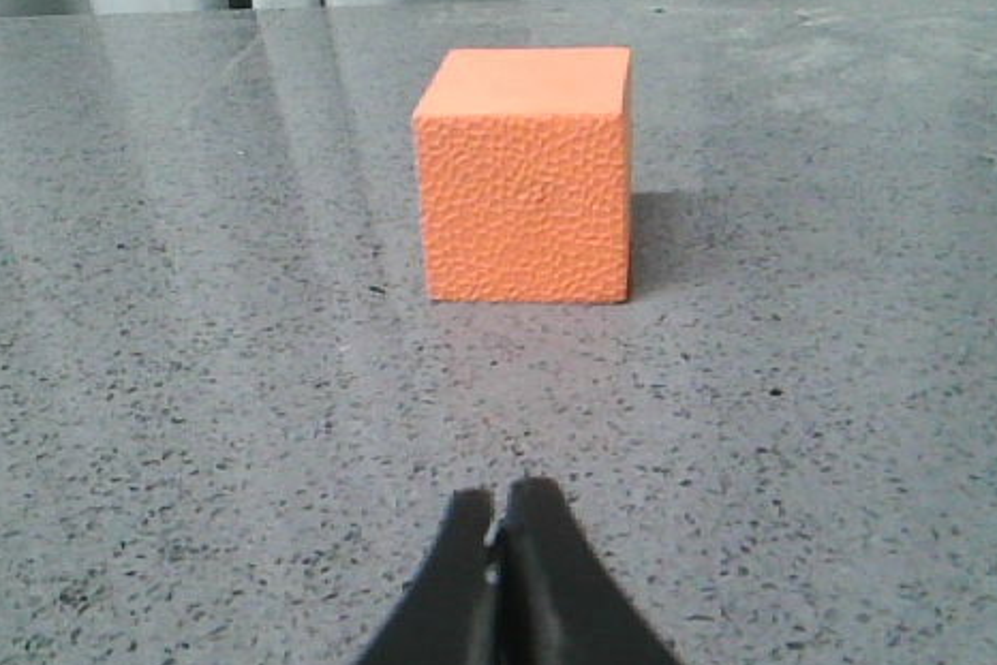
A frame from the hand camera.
Find the gripper-frame vertical offset from the pointing axis to the orange cube. [metres]

0.008m up

tcp to the orange cube along the approach axis, how far
[1] 1.087m [2] 0.186m [3] 0.603m [4] 0.335m

2

